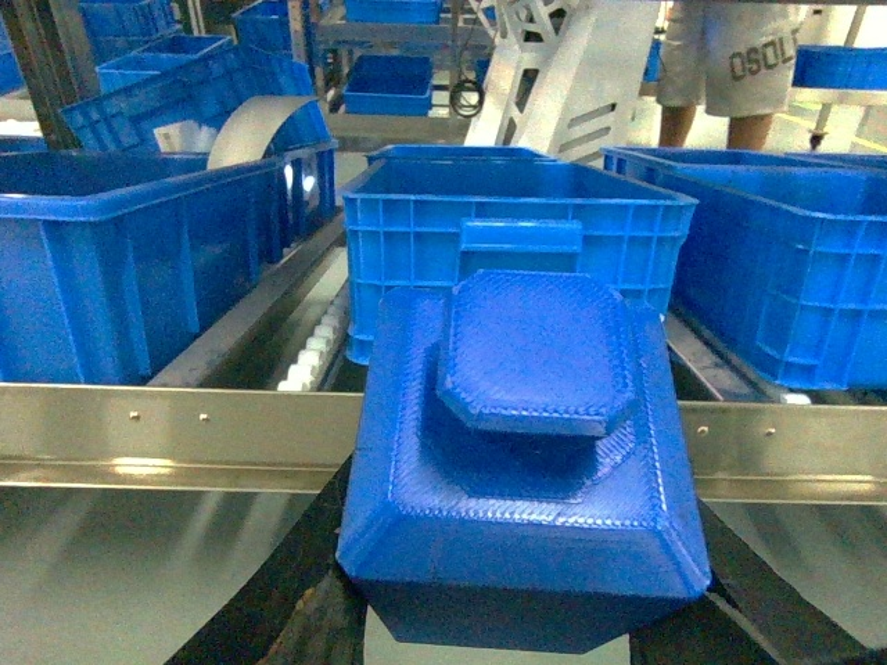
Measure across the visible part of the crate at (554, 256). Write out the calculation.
True size ≈ 29.9 cm
Endpoints: (350, 262), (677, 253)
Size in the image = √((677 − 350)² + (262 − 253)²) = 327 px
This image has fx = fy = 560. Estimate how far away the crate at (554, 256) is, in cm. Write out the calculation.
Distance = focal length × true size ÷ size in the image = 560 × 29.9 ÷ 327 = 51.2 cm
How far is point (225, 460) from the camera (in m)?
0.492
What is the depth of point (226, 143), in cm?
81.2
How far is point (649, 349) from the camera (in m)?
0.075
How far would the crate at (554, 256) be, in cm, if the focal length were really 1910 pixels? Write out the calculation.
Distance = focal length × true size ÷ size in the image = 1910 × 29.9 ÷ 327 = 174.6 cm
